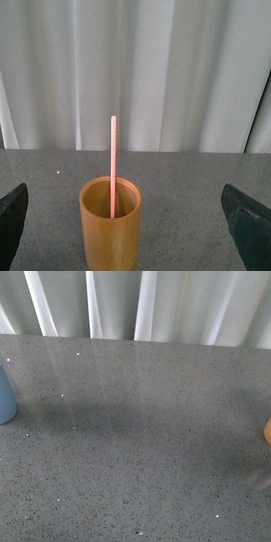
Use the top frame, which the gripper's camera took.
- How far ahead along the tool axis is the holder at column 109, row 235 from the TCP?
- 117 mm
- Along the tool's up/down axis, how far is the holder at column 109, row 235 from the gripper's pointing line?
- 183 mm down
- How far must the fingertips go to be at the chopstick at column 113, row 164?
- 240 mm
